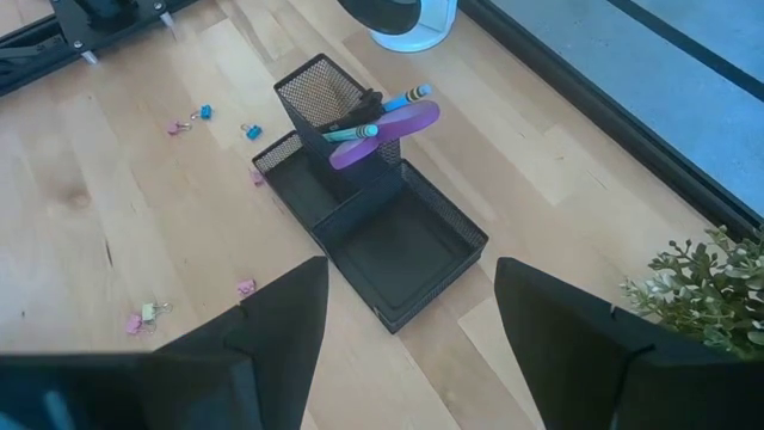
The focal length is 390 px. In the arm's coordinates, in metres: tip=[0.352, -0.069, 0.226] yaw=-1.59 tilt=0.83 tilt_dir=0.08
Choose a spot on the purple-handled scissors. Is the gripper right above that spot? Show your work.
Purple-handled scissors: pixel (382, 126)
Going straight down, the gripper lands at: (426, 364)
Error right in the image ≈ -0.021 m
Error up in the image ≈ 0.135 m
Image right, in the arm's axes = (cos(yaw), sin(yaw)) = (cos(-1.59), sin(-1.59)) = (-0.019, -1.000)
Image up, in the arm's axes = (-sin(yaw), cos(yaw)) = (1.000, -0.019)
Move = error right × image right + error up × image up = -0.021 × (-0.019, -1.000) + 0.135 × (1.000, -0.019) = (0.135, 0.018) m
New position = tip + move = (0.352, -0.069) + (0.135, 0.018) = (0.487, -0.051) m
Length of the move = √(0.135² + 0.018²) = 0.136 m
Lined up (within 0.02 m)? 0.136 ≥ 0.02, so no
